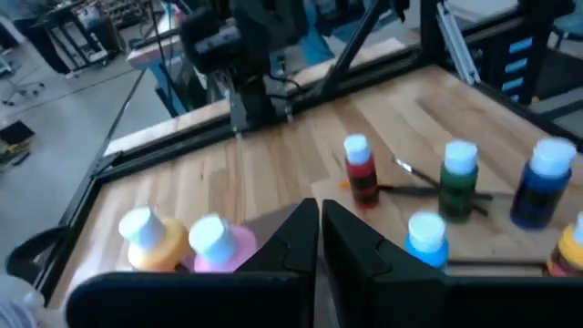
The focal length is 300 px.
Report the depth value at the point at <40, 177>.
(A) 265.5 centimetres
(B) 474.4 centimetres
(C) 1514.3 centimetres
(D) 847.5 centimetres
(A) 265.5 centimetres

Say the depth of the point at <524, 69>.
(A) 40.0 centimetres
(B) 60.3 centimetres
(B) 60.3 centimetres

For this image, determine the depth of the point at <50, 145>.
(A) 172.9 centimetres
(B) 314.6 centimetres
(B) 314.6 centimetres

